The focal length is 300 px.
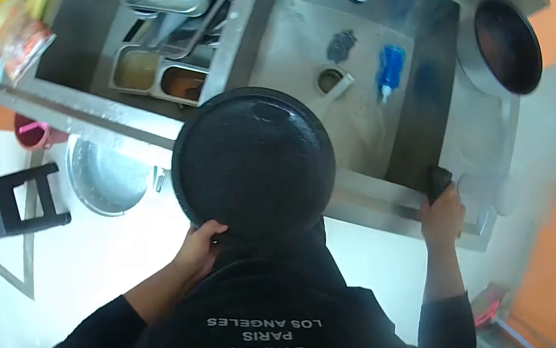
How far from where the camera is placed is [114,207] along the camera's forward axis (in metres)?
1.231

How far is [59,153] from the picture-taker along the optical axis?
4.323ft

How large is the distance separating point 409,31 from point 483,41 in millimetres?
330

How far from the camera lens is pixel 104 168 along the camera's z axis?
1266 millimetres

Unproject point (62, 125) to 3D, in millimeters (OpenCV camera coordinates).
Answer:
(-497, -101, 548)

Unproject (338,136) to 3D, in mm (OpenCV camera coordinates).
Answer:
(193, -119, 930)

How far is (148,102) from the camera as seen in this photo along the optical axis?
80.4 cm

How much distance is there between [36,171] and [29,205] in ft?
0.699

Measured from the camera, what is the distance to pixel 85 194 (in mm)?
1161

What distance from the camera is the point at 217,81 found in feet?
1.904

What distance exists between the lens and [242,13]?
0.566m

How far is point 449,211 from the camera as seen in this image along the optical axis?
1.708 ft

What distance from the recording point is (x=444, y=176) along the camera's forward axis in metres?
0.547

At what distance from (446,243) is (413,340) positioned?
0.191m

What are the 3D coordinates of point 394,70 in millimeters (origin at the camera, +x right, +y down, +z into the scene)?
(365, -311, 831)
